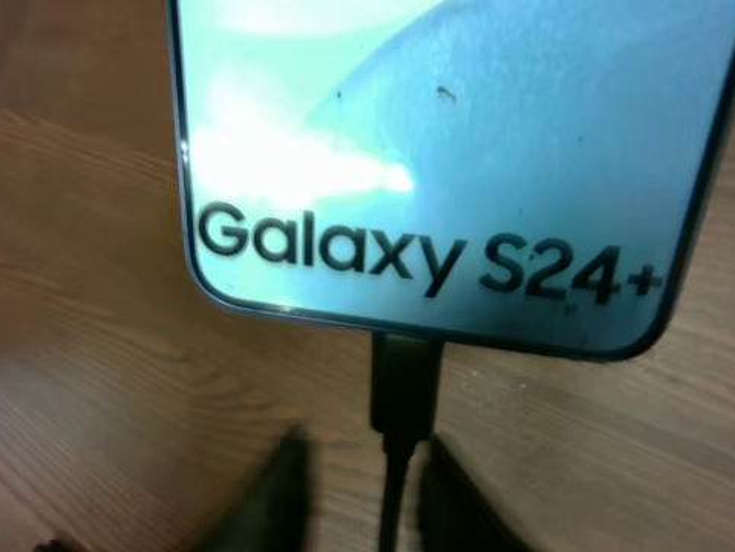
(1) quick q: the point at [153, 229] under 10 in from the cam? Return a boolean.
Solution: False
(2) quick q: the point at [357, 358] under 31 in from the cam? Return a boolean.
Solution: True
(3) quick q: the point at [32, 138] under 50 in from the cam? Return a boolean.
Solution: True
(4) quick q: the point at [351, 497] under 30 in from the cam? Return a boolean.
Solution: True
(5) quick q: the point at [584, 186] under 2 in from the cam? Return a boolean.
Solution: False
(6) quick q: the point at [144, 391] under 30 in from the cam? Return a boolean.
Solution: True
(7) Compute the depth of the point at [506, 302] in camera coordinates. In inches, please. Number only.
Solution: 2.8
